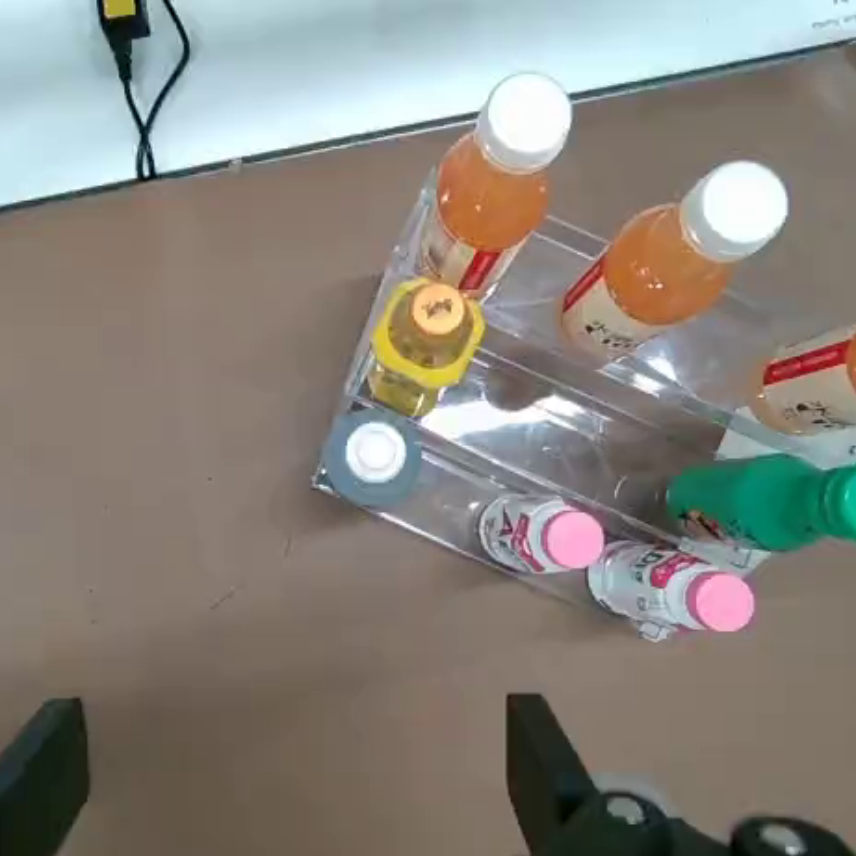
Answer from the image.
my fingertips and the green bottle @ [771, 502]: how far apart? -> 41.2 cm.
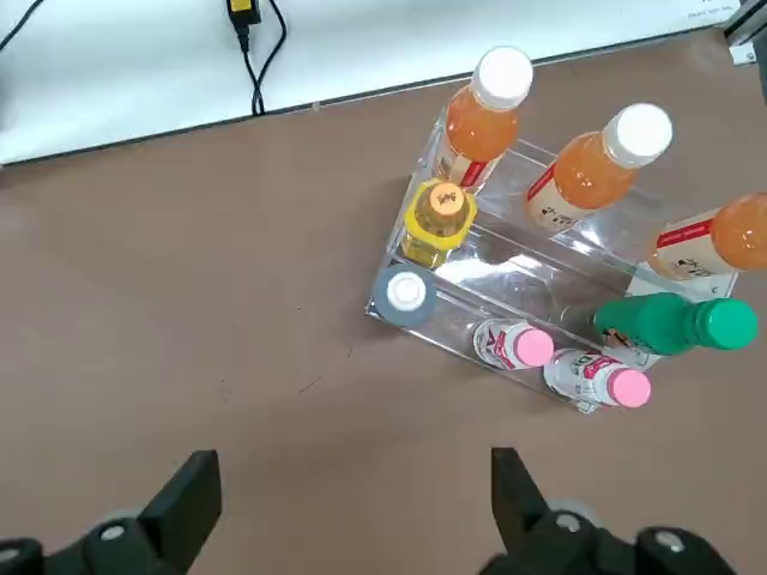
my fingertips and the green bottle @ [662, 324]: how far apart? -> 41.2 cm.
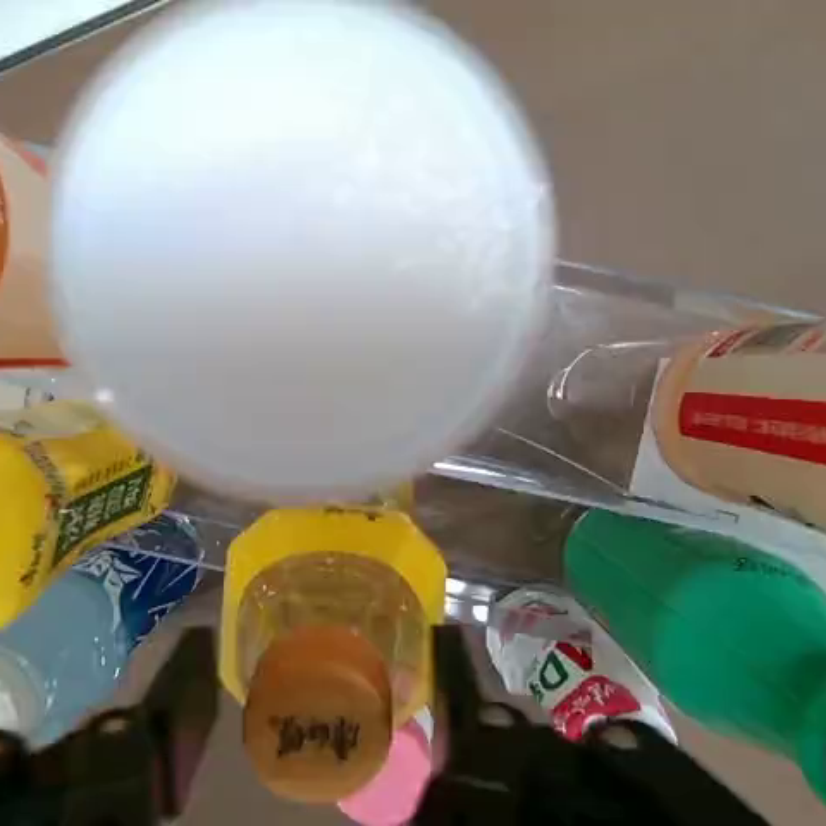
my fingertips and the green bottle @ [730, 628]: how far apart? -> 13.7 cm.
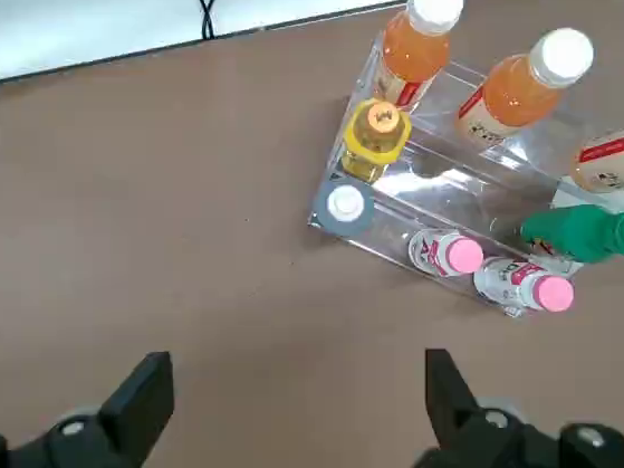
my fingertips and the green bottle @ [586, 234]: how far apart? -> 41.0 cm.
